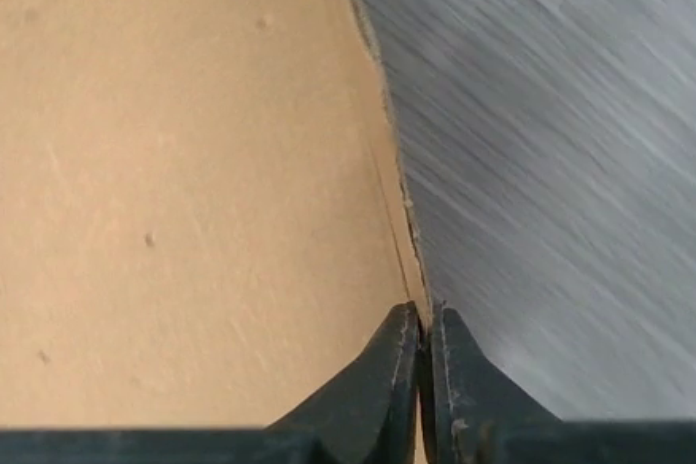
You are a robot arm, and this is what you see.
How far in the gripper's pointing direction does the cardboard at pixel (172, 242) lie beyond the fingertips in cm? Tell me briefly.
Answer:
Roughly 3.0 centimeters ahead of the tips.
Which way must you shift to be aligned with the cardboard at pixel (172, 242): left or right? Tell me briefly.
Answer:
Left, no doubt.
